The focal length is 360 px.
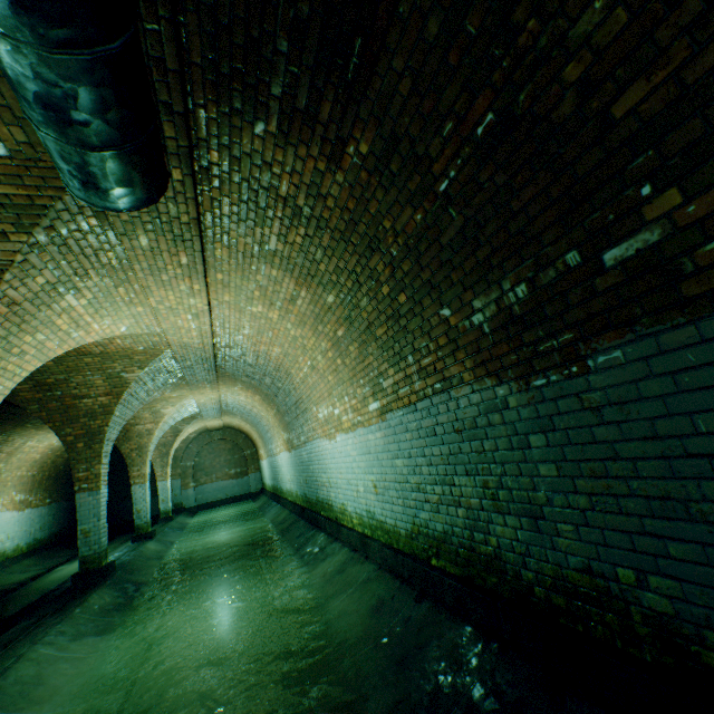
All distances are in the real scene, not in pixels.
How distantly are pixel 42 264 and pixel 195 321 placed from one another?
2640 millimetres

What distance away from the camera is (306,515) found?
9.49m

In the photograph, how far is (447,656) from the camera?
2.82 metres

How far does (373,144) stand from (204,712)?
203 inches

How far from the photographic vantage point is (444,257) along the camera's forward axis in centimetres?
278

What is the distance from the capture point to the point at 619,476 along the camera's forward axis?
6.10 feet

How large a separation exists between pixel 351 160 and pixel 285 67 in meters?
0.73

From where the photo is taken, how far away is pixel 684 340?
5.02 ft

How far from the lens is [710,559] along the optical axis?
1544 mm

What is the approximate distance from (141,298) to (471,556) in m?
5.48

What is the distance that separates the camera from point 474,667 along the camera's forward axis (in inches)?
102

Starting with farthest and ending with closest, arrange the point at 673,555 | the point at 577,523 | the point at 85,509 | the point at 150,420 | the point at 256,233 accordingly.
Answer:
1. the point at 150,420
2. the point at 85,509
3. the point at 256,233
4. the point at 577,523
5. the point at 673,555

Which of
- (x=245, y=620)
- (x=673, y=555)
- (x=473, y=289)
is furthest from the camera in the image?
(x=245, y=620)

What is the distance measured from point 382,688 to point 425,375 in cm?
259

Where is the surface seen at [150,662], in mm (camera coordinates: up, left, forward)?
(-3849, 2611, 4504)

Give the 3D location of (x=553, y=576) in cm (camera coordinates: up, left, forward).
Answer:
(-143, -128, 233)

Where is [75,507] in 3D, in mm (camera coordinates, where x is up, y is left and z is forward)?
(-7933, 14894, 18875)

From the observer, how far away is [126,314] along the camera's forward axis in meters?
5.58

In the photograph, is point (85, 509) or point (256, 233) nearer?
point (256, 233)

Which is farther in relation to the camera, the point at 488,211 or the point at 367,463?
the point at 367,463

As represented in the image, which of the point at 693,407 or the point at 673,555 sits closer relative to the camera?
the point at 693,407

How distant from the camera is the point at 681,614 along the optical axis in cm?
167

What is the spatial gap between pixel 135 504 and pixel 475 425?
13.5m
